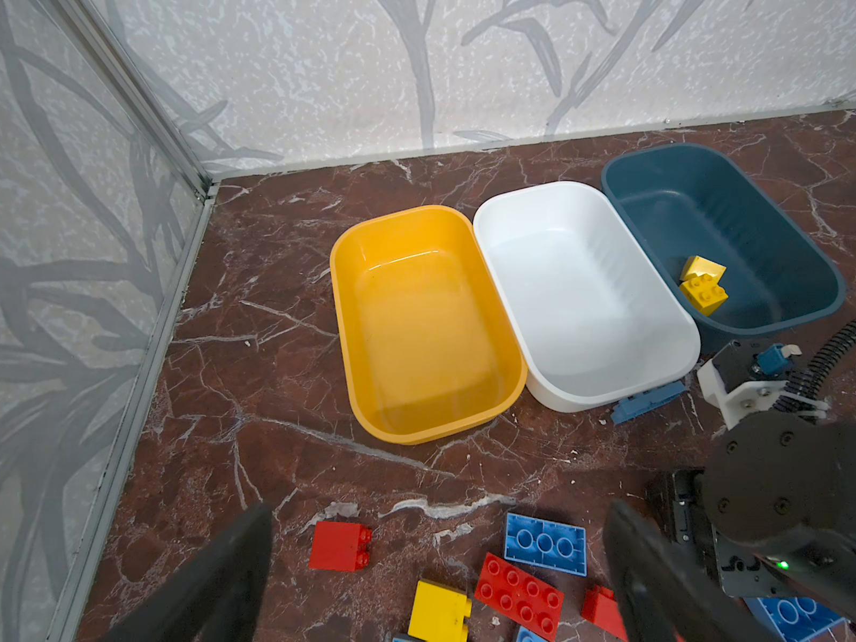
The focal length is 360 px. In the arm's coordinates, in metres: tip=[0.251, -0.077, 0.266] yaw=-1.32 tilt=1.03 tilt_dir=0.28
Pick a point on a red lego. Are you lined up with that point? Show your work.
Red lego: pixel (340, 540)
Spot straight below the gripper: (448, 554)
Offset right in the picture ≈ -0.088 m
Offset up in the picture ≈ 0.009 m
Picture right, in the arm's axes = (cos(yaw), sin(yaw)) = (cos(-1.32), sin(-1.32)) = (0.248, -0.969)
Picture up, in the arm's axes = (-sin(yaw), cos(yaw)) = (0.969, 0.248)
Move = offset right · picture right + offset up · picture up = -0.088 · (0.248, -0.969) + 0.009 · (0.969, 0.248) = (-0.013, 0.088) m
Target = tip + move = (0.251, -0.077) + (-0.013, 0.088) = (0.238, 0.011) m
Distance to move = √((-0.013)² + 0.088²) = 0.089 m
Lined up (within 0.02 m)? 0.089 ≥ 0.02, so no
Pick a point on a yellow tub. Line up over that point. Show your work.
Yellow tub: pixel (436, 371)
Spot straight below the gripper: (448, 554)
Offset right in the picture ≈ -0.008 m
Offset up in the picture ≈ 0.159 m
Picture right, in the arm's axes = (cos(yaw), sin(yaw)) = (cos(-1.32), sin(-1.32)) = (0.248, -0.969)
Picture up, in the arm's axes = (-sin(yaw), cos(yaw)) = (0.969, 0.248)
Move = offset right · picture right + offset up · picture up = -0.008 · (0.248, -0.969) + 0.159 · (0.969, 0.248) = (0.152, 0.047) m
Target = tip + move = (0.251, -0.077) + (0.152, 0.047) = (0.403, -0.030) m
Distance to move = √(0.152² + 0.047²) = 0.159 m
Lined up before the move (within 0.02 m)? 0.159 ≥ 0.02, so no
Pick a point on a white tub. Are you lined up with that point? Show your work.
White tub: pixel (608, 335)
Spot straight below the gripper: (448, 554)
Offset right in the picture ≈ 0.182 m
Offset up in the picture ≈ 0.192 m
Picture right, in the arm's axes = (cos(yaw), sin(yaw)) = (cos(-1.32), sin(-1.32)) = (0.248, -0.969)
Picture up, in the arm's axes = (-sin(yaw), cos(yaw)) = (0.969, 0.248)
Move = offset right · picture right + offset up · picture up = 0.182 · (0.248, -0.969) + 0.192 · (0.969, 0.248) = (0.231, -0.129) m
Target = tip + move = (0.251, -0.077) + (0.231, -0.129) = (0.482, -0.206) m
Distance to move = √(0.231² + (-0.129)²) = 0.265 m
Lined up (within 0.02 m)? 0.265 ≥ 0.02, so no
